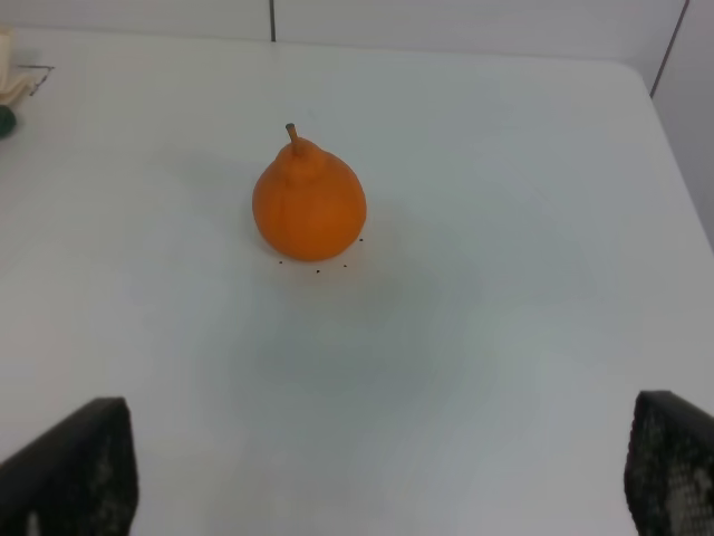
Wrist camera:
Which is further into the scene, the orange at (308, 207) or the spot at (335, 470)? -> The orange at (308, 207)
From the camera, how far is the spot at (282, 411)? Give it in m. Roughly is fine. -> ~0.43 m
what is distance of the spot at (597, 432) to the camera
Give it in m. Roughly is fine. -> ~0.42 m
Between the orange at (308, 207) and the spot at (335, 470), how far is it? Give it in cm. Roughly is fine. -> ~17 cm
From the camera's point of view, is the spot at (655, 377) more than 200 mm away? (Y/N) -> Y
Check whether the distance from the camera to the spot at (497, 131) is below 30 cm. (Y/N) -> N
